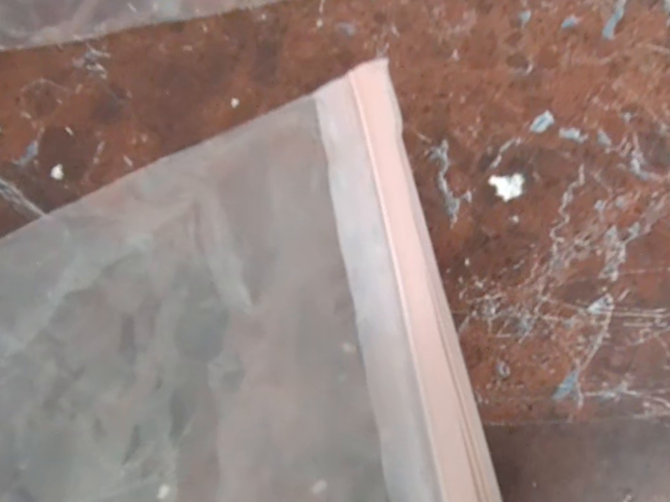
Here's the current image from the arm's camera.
### How far from the camera would you say point [132, 176] is?
5.1 inches

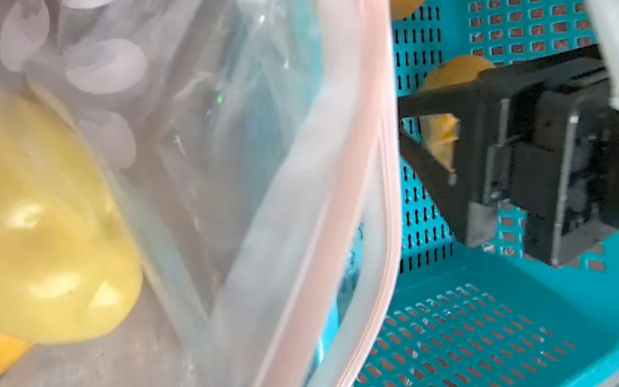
### How far from the camera would you say point [493, 374] is?
13.9 inches

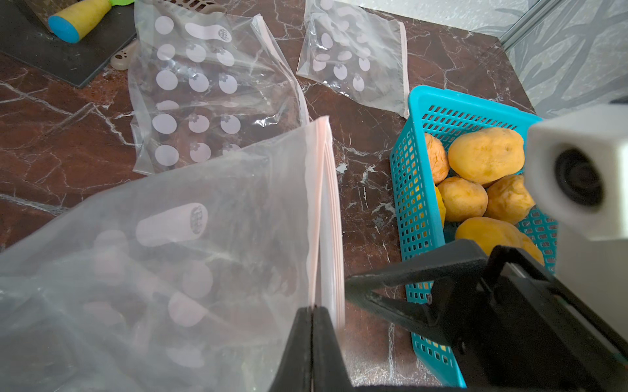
### How far from the camera would you say point [176, 24] is?
12.1 inches

